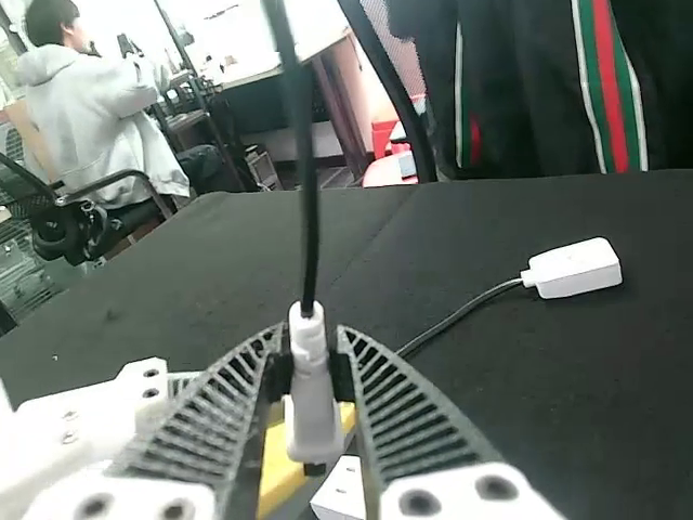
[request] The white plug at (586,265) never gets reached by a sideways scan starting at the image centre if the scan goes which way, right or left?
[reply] left
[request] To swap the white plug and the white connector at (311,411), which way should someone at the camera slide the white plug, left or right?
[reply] left
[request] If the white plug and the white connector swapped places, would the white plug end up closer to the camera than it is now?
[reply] yes
